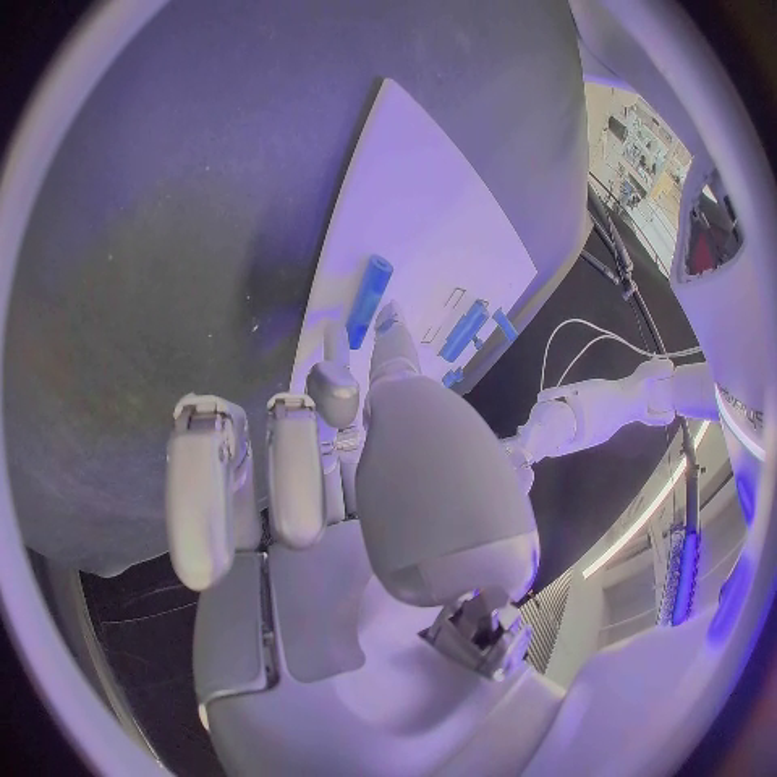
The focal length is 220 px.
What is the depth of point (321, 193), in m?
0.078
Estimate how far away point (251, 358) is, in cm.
11.9
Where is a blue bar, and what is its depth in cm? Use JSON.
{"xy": [476, 316], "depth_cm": 19.7}
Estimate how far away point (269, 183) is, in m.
0.063
